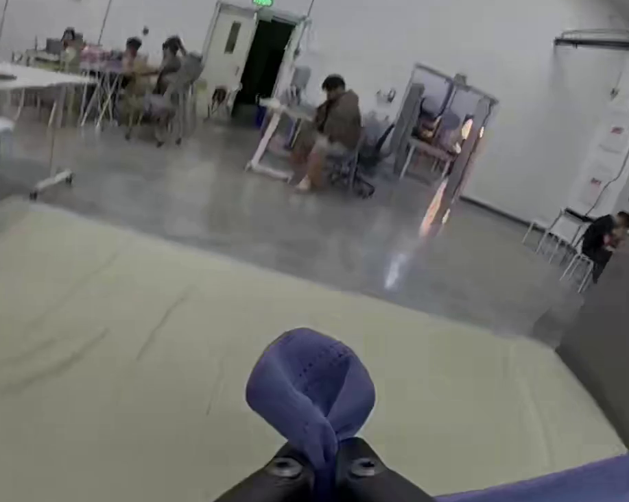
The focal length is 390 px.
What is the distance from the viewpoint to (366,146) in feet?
14.80

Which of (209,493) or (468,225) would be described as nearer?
(209,493)

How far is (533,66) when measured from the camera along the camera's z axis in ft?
19.61

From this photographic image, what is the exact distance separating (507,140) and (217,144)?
5.22 meters

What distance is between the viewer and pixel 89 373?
0.57 meters

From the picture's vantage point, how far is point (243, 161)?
442.2 cm

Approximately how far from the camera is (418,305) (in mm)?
2406

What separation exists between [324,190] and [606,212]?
5.48 meters

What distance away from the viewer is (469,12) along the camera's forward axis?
221.96 inches

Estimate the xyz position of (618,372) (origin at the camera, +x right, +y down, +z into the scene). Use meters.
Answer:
(0.919, 0.358, 0.909)

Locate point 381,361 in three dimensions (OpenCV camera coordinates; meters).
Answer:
(0.155, 0.257, 0.879)

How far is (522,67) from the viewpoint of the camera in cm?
601.2

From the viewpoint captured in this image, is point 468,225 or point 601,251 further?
point 468,225

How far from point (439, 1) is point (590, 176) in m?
4.41

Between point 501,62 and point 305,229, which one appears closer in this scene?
point 305,229

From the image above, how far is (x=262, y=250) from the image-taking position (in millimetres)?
2414

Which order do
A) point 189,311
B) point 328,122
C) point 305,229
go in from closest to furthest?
point 189,311
point 305,229
point 328,122

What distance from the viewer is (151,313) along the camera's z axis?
0.78 metres

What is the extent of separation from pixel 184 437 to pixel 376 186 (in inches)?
206.44

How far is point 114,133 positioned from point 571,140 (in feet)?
25.69

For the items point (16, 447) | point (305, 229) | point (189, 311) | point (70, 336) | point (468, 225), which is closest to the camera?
point (16, 447)

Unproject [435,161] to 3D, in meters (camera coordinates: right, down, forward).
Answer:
(2.230, -1.671, 6.930)

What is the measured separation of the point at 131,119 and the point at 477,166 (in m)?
5.86
